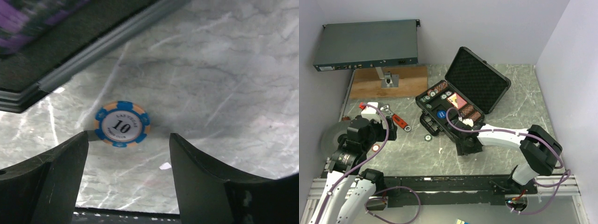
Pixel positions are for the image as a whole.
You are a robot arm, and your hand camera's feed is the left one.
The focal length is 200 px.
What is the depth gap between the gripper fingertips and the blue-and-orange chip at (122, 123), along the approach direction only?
0.5 centimetres
